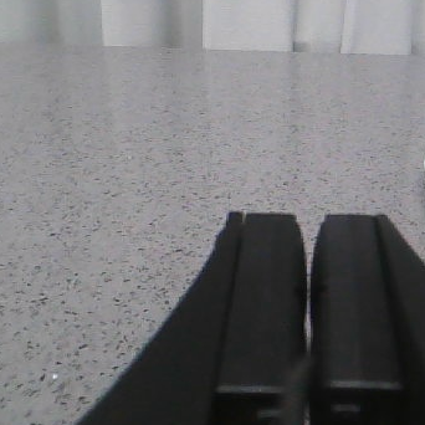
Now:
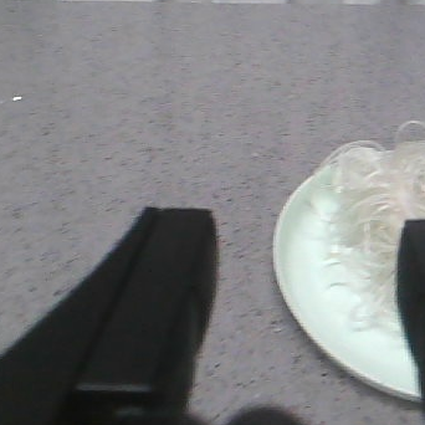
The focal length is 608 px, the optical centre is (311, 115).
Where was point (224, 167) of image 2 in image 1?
[364, 141]
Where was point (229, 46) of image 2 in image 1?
[360, 78]
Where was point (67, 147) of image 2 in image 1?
[220, 125]
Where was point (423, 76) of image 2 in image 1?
out of view
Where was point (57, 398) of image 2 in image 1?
on the gripper
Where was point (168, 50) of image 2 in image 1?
[304, 79]
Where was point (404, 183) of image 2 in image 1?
out of view
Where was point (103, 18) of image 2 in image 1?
[246, 62]
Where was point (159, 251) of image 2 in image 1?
on the gripper
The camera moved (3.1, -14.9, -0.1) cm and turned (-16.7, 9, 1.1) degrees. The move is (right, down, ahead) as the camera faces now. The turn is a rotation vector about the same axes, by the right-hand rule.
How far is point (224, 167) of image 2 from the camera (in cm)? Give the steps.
Match in image 1: (364, 141)
Lens distortion: small
Corrected for the turn = (364, 141) rotated by (16.7, -9, -1.1) degrees = (267, -40)
Shift in y = -40 - 167 = -207 px
Pixels from centre = -40 - 115 = -155 px
Depth = (focal length * move down - pixels from centre * move ahead) / shift = (608 * (-14.9) - (-155) * (-0.1)) / (-207) = (-9059.2 - 15.5) / (-207) = -9074.7 / (-207) = 43.8 cm
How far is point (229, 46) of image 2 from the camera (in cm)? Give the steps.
Match in image 1: (360, 78)
Lens distortion: small
Corrected for the turn = (360, 78) rotated by (16.7, -9, -1.1) degrees = (261, -109)
Shift in y = -109 - 46 = -155 px
Pixels from centre = -109 - 115 = -224 px
Depth = (focal length * move down - pixels from centre * move ahead) / shift = (608 * (-14.9) - (-224) * (-0.1)) / (-155) = (-9059.2 - 22.4) / (-155) = -9081.6 / (-155) = 58.6 cm
